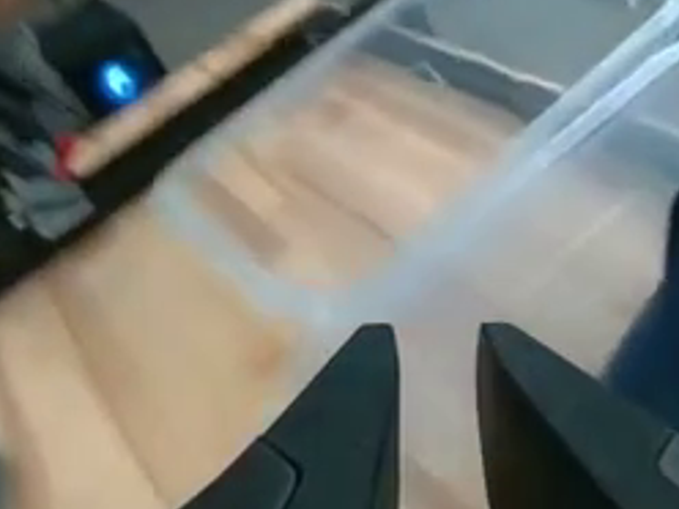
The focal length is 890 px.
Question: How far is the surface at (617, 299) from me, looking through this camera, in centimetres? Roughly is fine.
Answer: 43 centimetres

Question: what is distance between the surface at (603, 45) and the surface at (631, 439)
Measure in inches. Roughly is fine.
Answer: 18 inches

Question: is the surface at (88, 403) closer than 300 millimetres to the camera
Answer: no

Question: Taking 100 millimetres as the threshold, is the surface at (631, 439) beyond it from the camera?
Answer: no

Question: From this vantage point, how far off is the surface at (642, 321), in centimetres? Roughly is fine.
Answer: 36 centimetres

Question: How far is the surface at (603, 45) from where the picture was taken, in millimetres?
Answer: 481 millimetres

